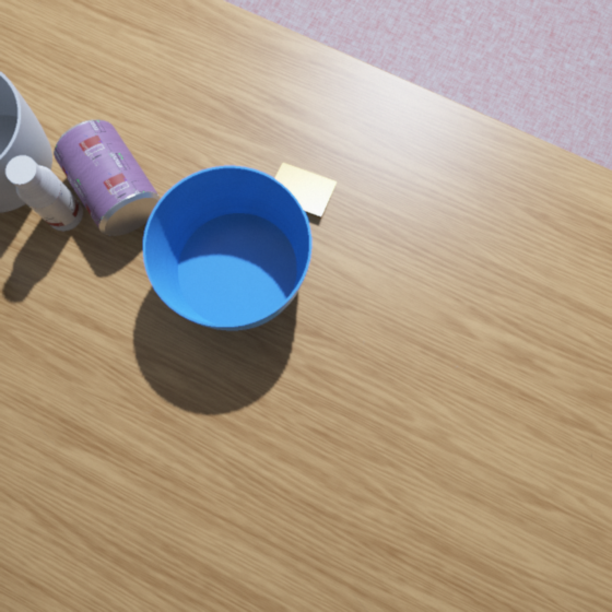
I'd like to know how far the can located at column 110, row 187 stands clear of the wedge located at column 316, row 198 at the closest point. Approx. 11.8 cm.
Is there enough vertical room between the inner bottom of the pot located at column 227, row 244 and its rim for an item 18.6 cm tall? No.
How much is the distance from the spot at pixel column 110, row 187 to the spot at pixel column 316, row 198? Approx. 22.6 cm.
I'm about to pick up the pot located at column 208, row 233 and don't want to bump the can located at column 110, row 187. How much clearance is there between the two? Approx. 3.1 cm.
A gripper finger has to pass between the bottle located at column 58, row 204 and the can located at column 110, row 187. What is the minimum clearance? Approx. 0.6 cm.
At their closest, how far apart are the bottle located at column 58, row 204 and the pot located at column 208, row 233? Approx. 10.8 cm.
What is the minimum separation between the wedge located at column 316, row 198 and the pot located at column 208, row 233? Approx. 1.9 cm.
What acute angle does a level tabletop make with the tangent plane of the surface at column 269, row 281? Approx. 0 deg.
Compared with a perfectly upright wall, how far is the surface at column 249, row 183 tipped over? Approx. 8 deg.
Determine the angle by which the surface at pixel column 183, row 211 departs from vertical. Approx. 10 deg.
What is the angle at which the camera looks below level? Approx. 77 deg.
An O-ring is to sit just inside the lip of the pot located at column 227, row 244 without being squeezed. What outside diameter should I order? Approx. 16.3 cm.
